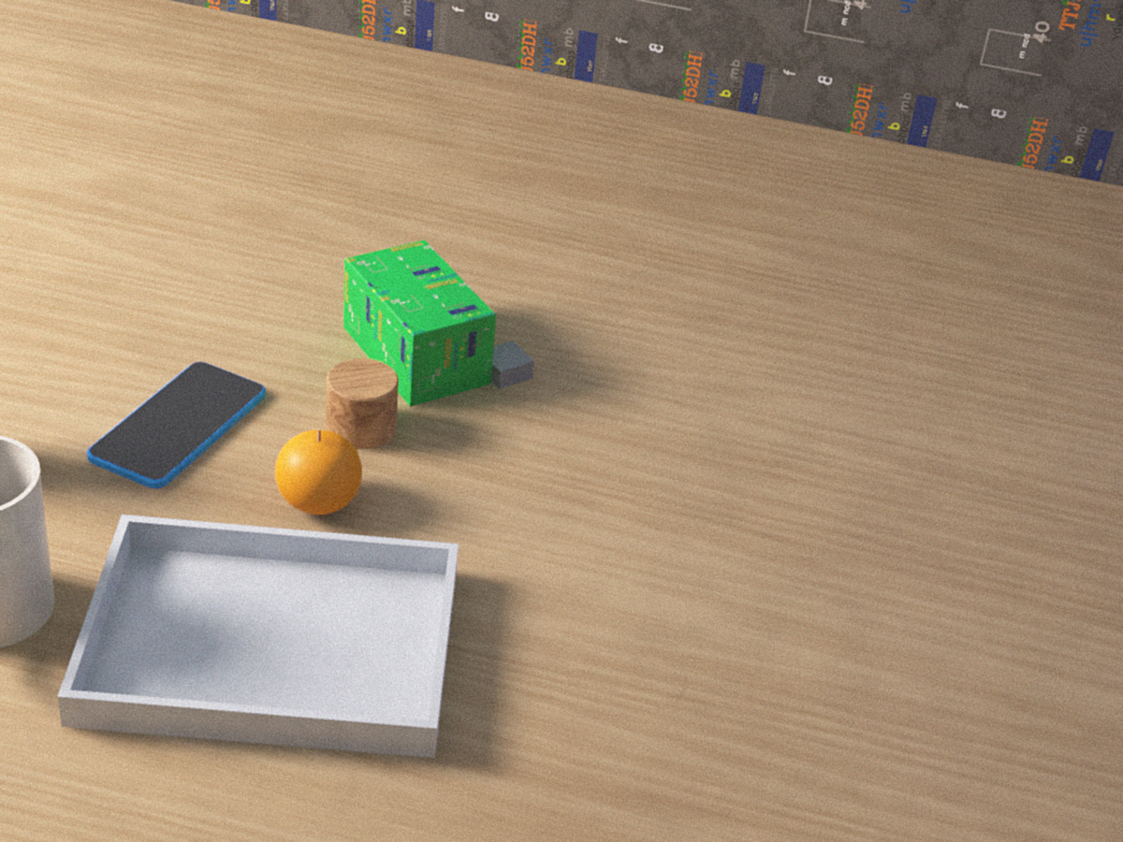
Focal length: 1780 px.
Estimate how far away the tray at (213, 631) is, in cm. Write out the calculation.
Actual size ≈ 23.0 cm
Edges: (85, 620), (446, 651)
Apparent size = √((446 − 85)² + (651 − 620)²) = 362 px
Distance from the camera = focal length × actual size / apparent size = 1780 × 23.0 / 362 = 113.1 cm
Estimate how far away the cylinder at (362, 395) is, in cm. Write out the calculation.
Actual size ≈ 6.8 cm
Edges: (361, 448), (363, 358)
Apparent size = √((363 − 361)² + (448 − 358)²) = 90 px
Distance from the camera = focal length × actual size / apparent size = 1780 × 6.8 / 90 = 134.5 cm
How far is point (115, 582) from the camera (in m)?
1.19
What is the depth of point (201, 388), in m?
1.36
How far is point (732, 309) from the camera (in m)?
1.53
